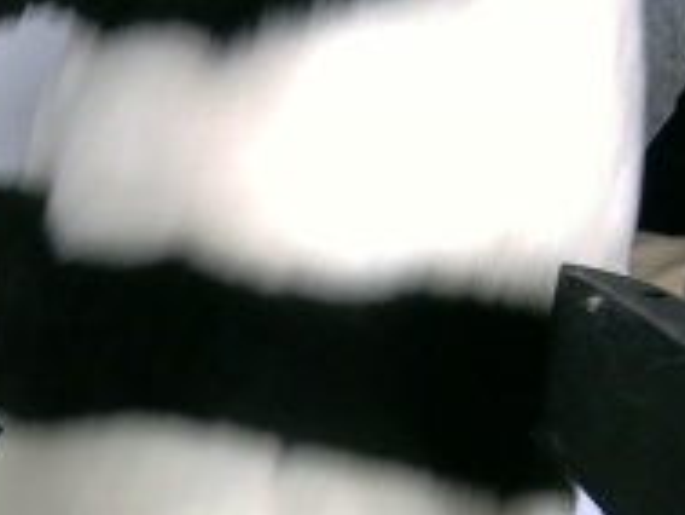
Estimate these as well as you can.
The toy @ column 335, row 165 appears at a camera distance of 12.3 centimeters.
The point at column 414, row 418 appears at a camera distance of 11.9 centimeters.
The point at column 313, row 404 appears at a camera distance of 11.6 centimeters.
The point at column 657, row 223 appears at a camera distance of 47.8 centimeters.
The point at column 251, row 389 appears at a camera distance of 11.6 centimeters.
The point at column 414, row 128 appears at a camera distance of 12.7 centimeters.
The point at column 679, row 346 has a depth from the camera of 8.5 centimeters.
